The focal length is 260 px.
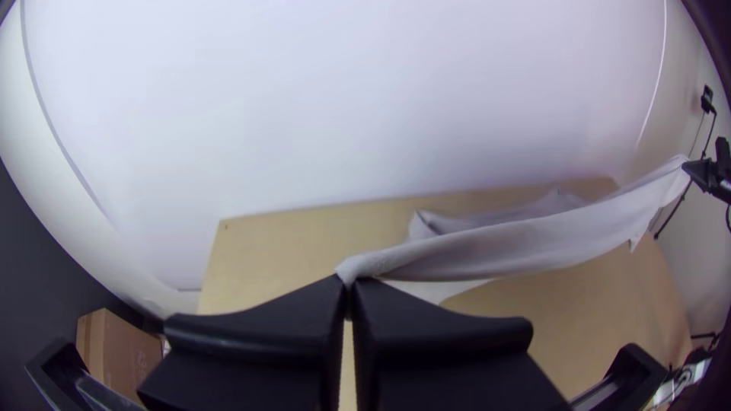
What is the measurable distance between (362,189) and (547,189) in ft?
1.620

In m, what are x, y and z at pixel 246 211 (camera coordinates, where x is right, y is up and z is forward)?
(-0.230, -0.006, 0.562)

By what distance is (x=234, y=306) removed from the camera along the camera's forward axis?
414 millimetres

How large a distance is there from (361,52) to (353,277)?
367 millimetres

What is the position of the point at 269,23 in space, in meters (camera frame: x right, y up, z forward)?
(-0.116, 0.269, 0.300)

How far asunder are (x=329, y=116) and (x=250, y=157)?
0.168m

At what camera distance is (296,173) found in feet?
1.660

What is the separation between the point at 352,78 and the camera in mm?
384

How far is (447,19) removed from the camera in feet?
1.031

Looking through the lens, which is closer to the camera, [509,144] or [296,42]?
[296,42]

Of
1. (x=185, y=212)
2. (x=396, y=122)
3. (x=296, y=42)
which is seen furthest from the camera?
(x=185, y=212)

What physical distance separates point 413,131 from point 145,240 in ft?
2.526

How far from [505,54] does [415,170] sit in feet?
1.015

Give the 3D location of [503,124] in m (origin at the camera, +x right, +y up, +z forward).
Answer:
(0.326, 0.178, 0.465)

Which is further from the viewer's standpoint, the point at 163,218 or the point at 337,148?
the point at 163,218

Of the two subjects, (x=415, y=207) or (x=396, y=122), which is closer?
(x=396, y=122)

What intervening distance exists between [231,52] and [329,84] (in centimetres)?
16.8

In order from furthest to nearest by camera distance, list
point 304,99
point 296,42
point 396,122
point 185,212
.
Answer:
point 185,212 > point 396,122 > point 304,99 > point 296,42

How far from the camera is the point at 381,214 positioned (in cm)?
53.7

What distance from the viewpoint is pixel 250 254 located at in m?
0.491

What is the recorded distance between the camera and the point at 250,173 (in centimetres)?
49.3

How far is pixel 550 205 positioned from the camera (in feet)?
1.657

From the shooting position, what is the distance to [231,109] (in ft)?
1.280
